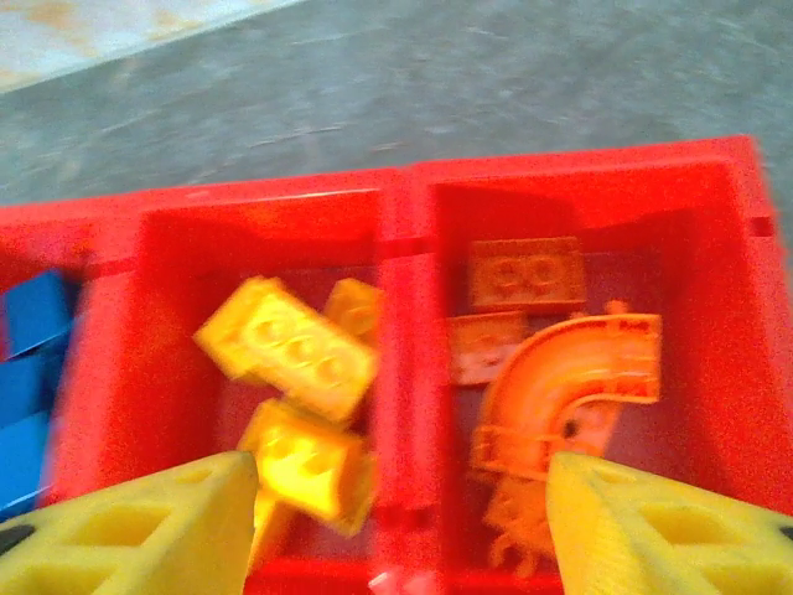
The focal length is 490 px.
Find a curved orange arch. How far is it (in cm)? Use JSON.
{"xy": [576, 386], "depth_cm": 19.0}
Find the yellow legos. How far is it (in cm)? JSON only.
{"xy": [291, 348], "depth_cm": 21.2}
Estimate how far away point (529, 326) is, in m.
0.227
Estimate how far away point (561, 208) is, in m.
0.193
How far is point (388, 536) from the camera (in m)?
0.145
